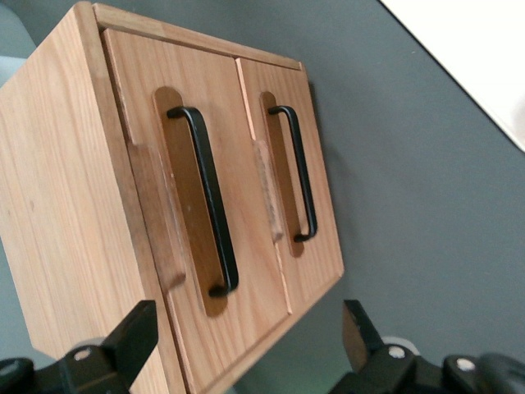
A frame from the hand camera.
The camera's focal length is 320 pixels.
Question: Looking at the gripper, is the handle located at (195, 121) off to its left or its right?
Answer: Left.

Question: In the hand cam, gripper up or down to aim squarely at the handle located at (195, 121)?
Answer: Up.

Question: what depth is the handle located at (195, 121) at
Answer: 25.0 centimetres.

